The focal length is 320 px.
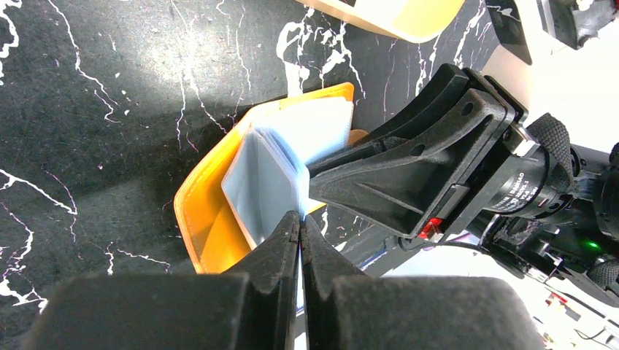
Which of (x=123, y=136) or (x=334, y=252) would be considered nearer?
(x=334, y=252)

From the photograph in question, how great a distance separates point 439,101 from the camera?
0.635 ft

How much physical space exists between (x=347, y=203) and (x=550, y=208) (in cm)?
13.0

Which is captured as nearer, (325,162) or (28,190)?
(28,190)

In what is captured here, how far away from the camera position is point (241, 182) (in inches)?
7.11

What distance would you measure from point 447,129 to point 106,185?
17.5 centimetres

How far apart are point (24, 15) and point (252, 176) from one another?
0.373 ft

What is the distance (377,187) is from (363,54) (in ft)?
0.301

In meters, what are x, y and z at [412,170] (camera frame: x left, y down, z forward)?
(-0.066, -0.005, 0.191)

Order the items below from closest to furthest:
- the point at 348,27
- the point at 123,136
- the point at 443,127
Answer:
the point at 123,136 → the point at 443,127 → the point at 348,27

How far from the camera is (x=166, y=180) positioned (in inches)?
6.76

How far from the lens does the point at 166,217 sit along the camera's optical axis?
0.183 m

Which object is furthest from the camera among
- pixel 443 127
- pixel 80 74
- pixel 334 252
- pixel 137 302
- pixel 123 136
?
pixel 443 127

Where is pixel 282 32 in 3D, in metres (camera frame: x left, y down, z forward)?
(0.011, -0.079, 0.170)

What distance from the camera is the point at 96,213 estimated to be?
0.157 meters

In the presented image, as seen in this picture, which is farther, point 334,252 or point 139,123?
point 139,123

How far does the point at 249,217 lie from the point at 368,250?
23.0cm

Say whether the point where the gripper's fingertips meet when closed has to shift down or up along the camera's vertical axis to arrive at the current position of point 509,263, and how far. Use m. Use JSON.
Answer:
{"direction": "down", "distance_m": 0.085}

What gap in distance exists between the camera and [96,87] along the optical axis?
0.430ft

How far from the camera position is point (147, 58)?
0.137 meters

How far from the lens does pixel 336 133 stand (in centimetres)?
21.1

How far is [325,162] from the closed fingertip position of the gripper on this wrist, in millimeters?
69

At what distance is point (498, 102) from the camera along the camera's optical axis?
16.0 centimetres

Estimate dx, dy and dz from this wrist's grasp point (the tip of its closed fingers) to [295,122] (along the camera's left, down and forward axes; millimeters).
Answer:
(2, -51, 39)

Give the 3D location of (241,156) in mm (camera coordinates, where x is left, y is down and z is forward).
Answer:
(35, -12, 174)

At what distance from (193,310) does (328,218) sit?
10.27 inches

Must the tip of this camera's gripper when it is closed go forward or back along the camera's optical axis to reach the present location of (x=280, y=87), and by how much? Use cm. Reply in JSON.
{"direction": "forward", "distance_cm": 3.7}
